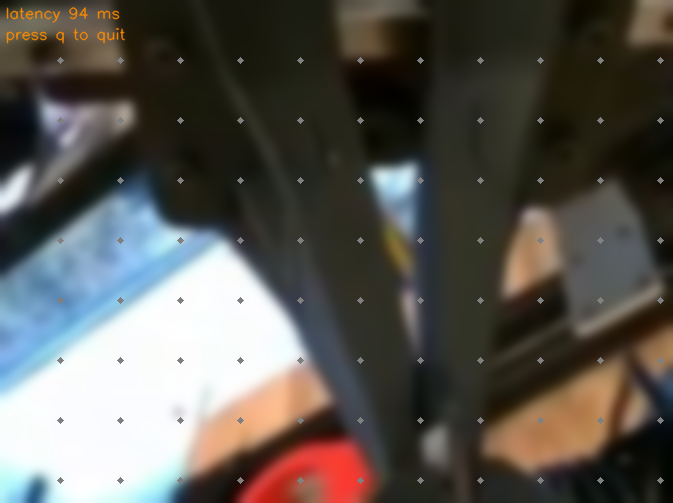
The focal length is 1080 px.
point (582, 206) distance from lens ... 2ft
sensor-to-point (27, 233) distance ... 6ft
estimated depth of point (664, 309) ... 2ft
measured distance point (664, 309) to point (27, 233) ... 5ft
